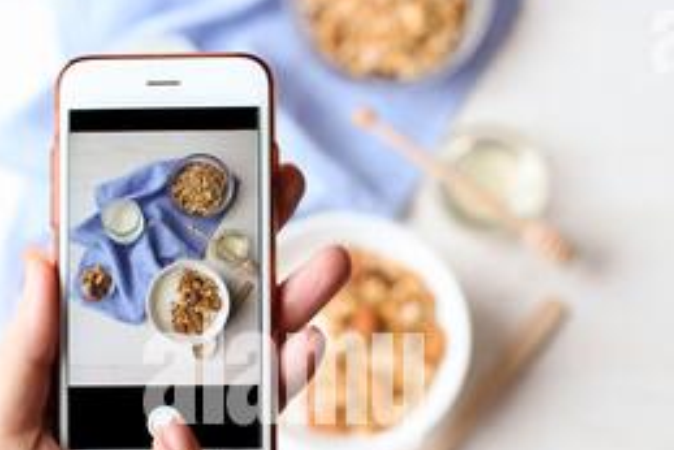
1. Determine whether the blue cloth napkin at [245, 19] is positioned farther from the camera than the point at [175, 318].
yes
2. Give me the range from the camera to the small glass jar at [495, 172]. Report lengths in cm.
125.2 centimetres
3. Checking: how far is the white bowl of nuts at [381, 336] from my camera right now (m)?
1.212 metres
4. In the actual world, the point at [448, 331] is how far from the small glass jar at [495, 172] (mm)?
117 millimetres
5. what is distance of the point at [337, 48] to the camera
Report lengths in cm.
125.1 centimetres
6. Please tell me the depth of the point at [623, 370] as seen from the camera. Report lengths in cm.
124.1 centimetres
